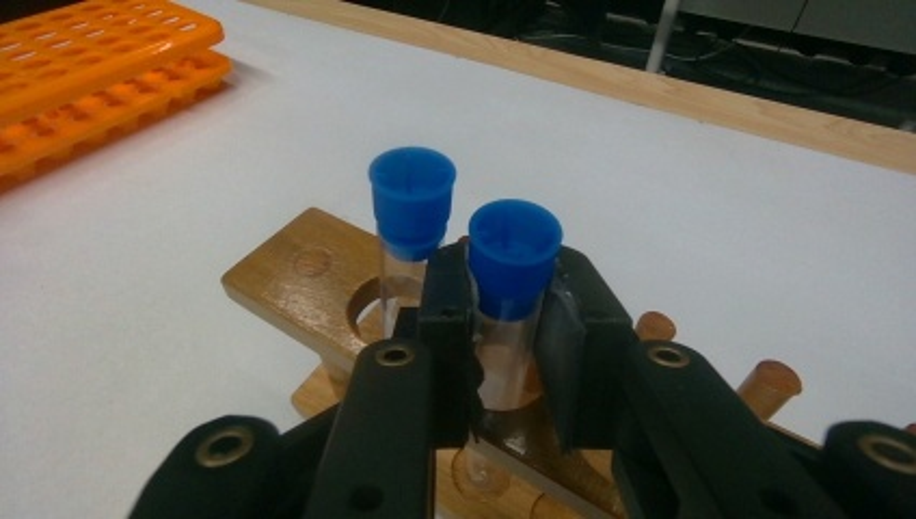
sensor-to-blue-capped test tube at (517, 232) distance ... 3.3 inches
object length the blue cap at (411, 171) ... 0.8 inches
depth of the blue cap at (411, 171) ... 3.0 inches
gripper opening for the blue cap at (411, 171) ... 0.5 inches
